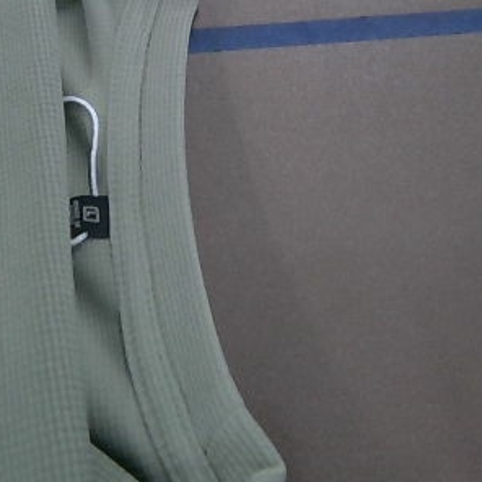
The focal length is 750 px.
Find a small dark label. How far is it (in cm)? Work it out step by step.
Position in the image: (90, 217)
Endpoints: (89, 196), (89, 236)
Span in the image = 236 - 196 = 40 px
Real span ~ 1.3 cm
Depth = focal length * real span / span in the image = 750 * 1.3 / 40 = 24.4 cm
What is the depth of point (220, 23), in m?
0.262
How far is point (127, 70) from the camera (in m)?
0.252
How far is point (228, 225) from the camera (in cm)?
23.2
